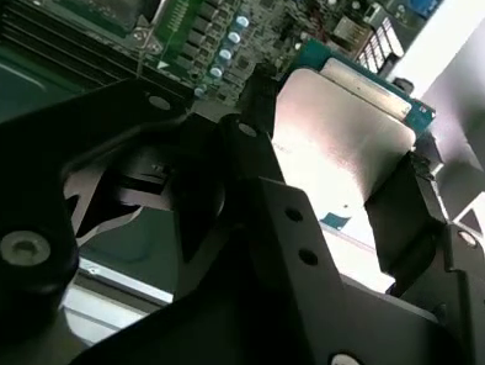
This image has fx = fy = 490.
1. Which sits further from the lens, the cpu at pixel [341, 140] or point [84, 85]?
Point [84, 85].
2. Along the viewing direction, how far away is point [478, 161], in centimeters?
37.6 cm.
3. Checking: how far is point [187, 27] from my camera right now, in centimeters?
33.5 cm.
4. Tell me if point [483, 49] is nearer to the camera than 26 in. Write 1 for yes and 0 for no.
1
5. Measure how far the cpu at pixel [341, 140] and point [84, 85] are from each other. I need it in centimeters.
27.5 cm.
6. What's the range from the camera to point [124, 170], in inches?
4.1 in.
